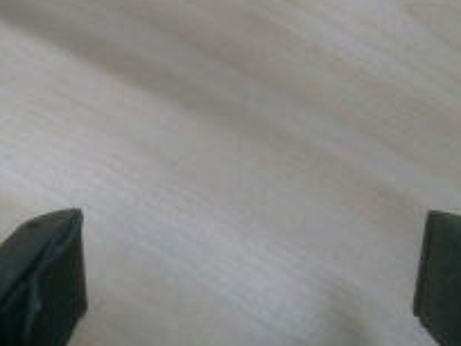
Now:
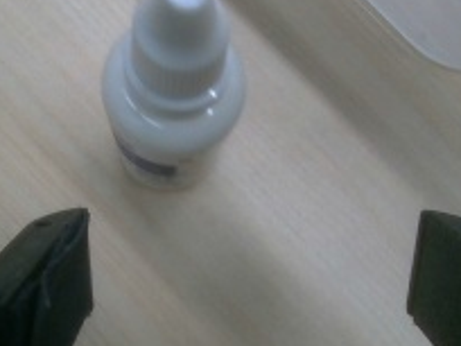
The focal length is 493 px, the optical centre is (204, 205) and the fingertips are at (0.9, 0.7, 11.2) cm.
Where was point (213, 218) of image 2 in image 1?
out of view
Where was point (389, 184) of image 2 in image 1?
[156, 110]
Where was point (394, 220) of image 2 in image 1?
[170, 145]
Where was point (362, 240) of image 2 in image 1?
[139, 176]
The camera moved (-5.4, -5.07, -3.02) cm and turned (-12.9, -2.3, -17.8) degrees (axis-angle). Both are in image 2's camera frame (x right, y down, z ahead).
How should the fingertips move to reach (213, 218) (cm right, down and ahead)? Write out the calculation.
Same point in image 1: out of view, so can't triangulate
Estimated depth ≈ 14.9 cm
Right of the camera = (x - centre x) · depth / focal length = (213 - 204) · 14.9 / 493 = 0.3 cm
Down from the camera = (y - centre y) · depth / focal length = (218 - 205) · 14.9 / 493 = 0.4 cm
Offset = (right, down, depth) - fingertips = (0.3, 0.4, 14.9) - (0.9, 0.7, 11.2) = (-0.6, -0.3, 3.7) cm
Between the fingers? no
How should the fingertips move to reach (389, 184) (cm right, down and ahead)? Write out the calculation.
Same point in image 1: (156, 110)
Lens distortion: small
With the camera's turn undone = (156, 110) rotated by (12.9, 2.3, 17.8) degrees = (224, -18)
Disparity in y = -18 - 184 = -202 px
Pixels from centre = -18 - 205 = -223 px
Depth = (focal length · move down - pixels from centre · move ahead) / disparity = (493 · (-5.07) - (-223) · (-3.02)) / (-202) = (-2499.51 - 673.46) / (-202) = -3172.97 / (-202) = 15.7 cm
Right of the camera = (x - centre x) · depth / focal length = (389 - 204) · 15.7 / 493 = 5.9 cm
Down from the camera = (y - centre y) · depth / focal length = (184 - 205) · 15.7 / 493 = -0.7 cm
Offset = (right, down, depth) - fingertips = (5.9, -0.7, 15.7) - (0.9, 0.7, 11.2) = (5.0, -1.4, 4.5) cm
Between the fingers? no
